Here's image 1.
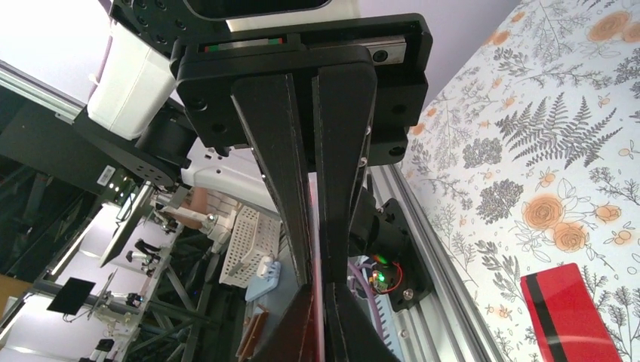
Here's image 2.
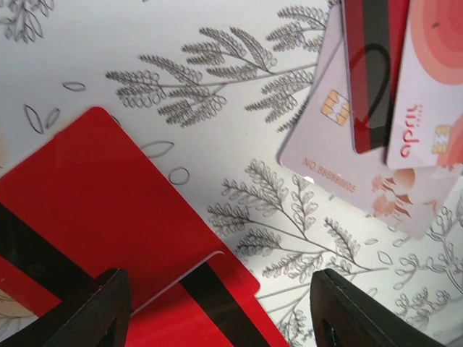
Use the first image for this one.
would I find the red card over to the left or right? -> Right
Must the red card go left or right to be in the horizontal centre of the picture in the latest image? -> Right
